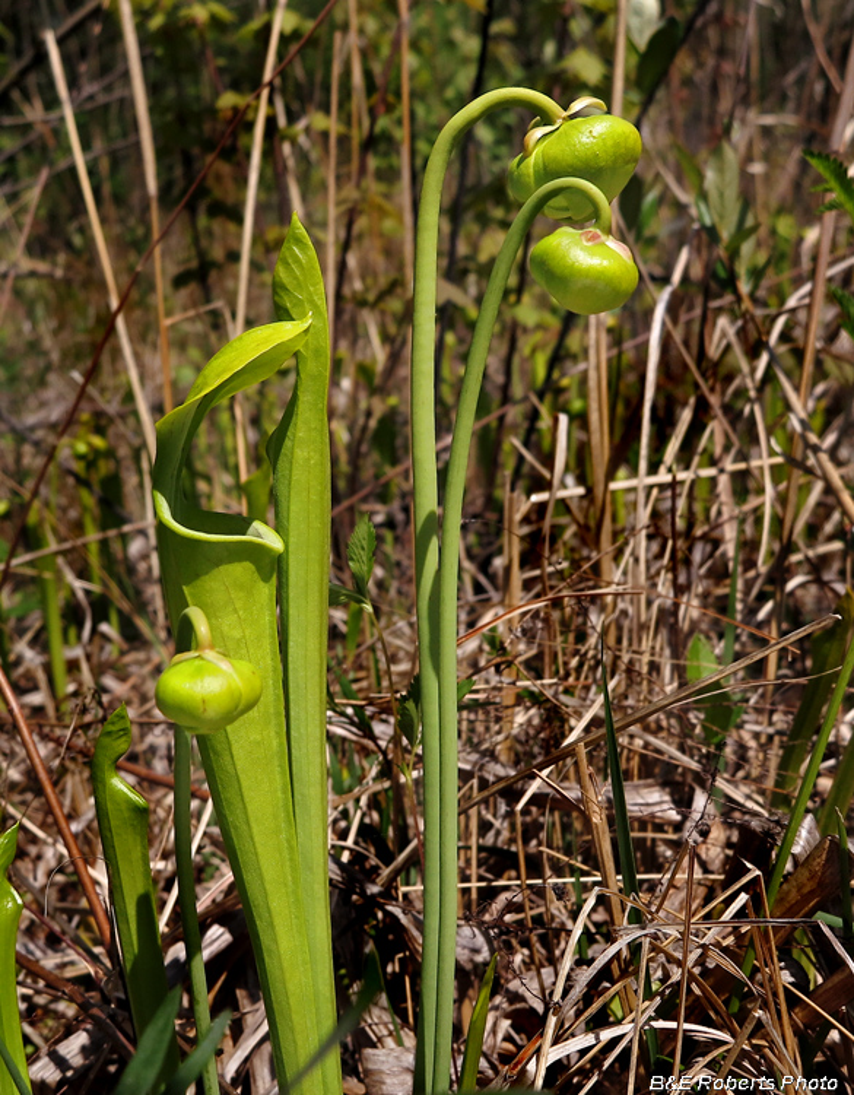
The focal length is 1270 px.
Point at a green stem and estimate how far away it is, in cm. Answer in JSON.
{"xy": [454, 558], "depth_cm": 43.4}
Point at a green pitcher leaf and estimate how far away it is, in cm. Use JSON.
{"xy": [130, 876], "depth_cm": 45.0}
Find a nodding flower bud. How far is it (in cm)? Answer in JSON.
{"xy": [577, 159], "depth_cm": 40.7}
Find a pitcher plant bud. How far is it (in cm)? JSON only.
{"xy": [584, 270], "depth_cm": 39.6}
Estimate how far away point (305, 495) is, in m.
0.450
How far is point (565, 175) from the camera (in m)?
0.413
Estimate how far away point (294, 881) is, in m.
0.453
